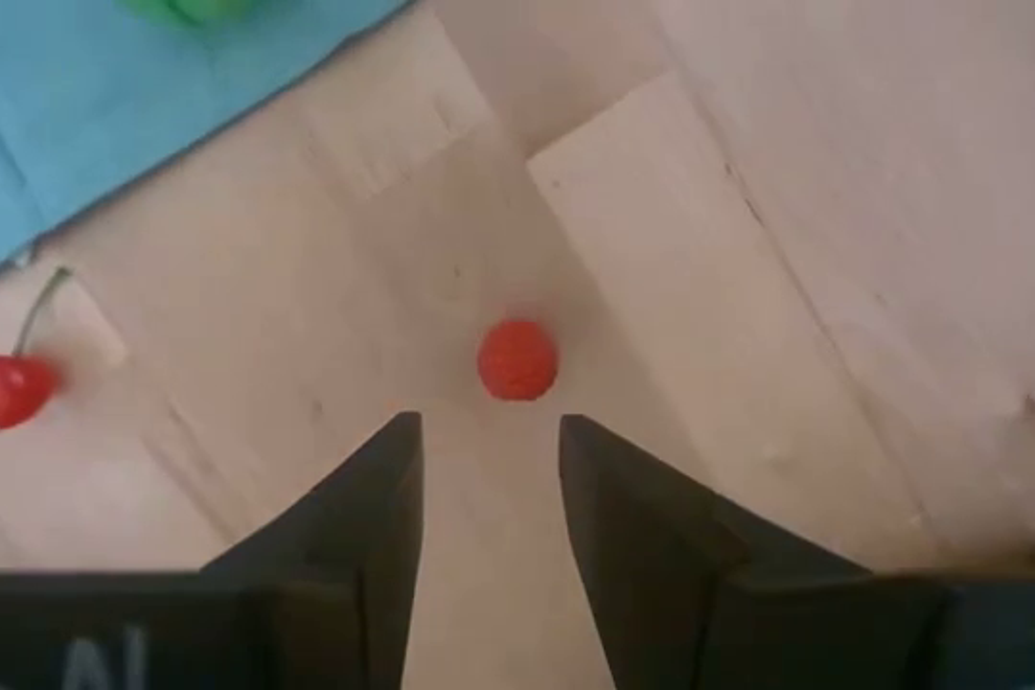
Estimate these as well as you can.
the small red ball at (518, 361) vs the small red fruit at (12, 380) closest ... the small red ball
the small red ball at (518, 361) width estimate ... 2.2 centimeters
